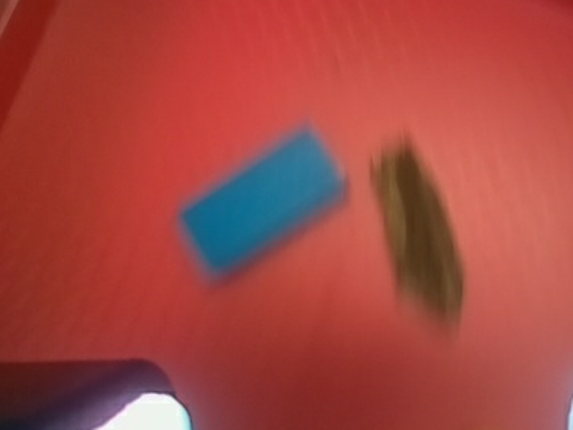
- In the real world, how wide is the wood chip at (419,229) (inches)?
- It's about 1.0 inches across.
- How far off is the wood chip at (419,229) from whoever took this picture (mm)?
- That's 195 millimeters.
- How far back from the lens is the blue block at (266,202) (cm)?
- About 19.3 centimeters.
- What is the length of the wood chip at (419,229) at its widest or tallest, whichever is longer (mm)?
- I'd put the wood chip at (419,229) at 68 millimeters.
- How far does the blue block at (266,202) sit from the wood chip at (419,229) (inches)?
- About 2.3 inches apart.
